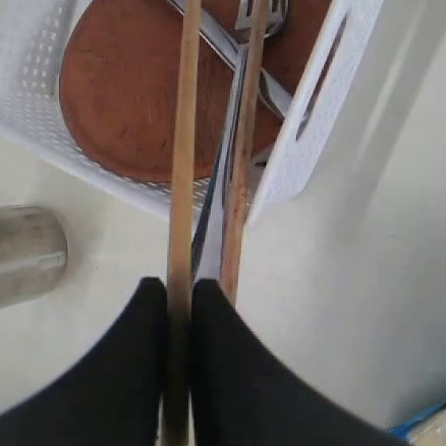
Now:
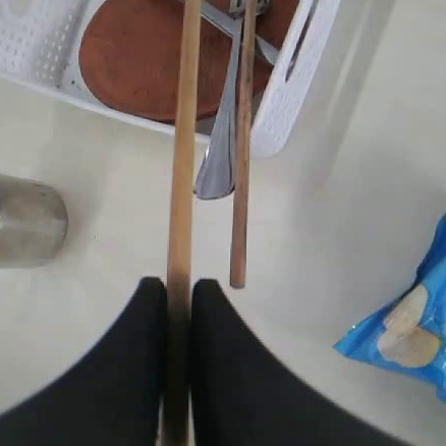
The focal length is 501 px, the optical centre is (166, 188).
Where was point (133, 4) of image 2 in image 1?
[125, 5]
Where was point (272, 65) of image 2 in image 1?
[282, 117]
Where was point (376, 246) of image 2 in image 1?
[410, 322]
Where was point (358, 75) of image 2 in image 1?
[402, 106]
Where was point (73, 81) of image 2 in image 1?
hidden
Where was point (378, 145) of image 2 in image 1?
[421, 198]
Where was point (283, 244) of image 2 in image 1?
[300, 304]
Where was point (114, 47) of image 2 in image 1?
[101, 66]
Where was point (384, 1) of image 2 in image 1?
[442, 5]
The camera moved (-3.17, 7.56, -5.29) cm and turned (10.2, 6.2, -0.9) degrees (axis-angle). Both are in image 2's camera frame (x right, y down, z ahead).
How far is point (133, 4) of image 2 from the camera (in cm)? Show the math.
In image 1: (125, 5)
Lens distortion: small
Corrected for the turn = (125, 5) rotated by (-10.2, -6.2, 0.9) degrees = (75, 98)
Shift in y = 98 - 4 = 94 px
Pixels from centre = 98 - 188 = -90 px
Depth = (focal length * move down - pixels from centre * move ahead) / shift = (501 * 7.56 - (-90) * (-5.29)) / 94 = (3787.56 - 476.1) / 94 = 3311.46 / 94 = 35.2 cm
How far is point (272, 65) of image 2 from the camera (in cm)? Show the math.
In image 1: (282, 117)
Lens distortion: small
Corrected for the turn = (282, 117) rotated by (-10.2, -6.2, 0.9) degrees = (226, 209)
Shift in y = 209 - 65 = 144 px
Pixels from centre = 209 - 188 = 21 px
Depth = (focal length * move down - pixels from centre * move ahead) / shift = (501 * 7.56 - 21 * (-5.29)) / 144 = (3787.56 - (-111.09)) / 144 = 3898.65 / 144 = 27.1 cm
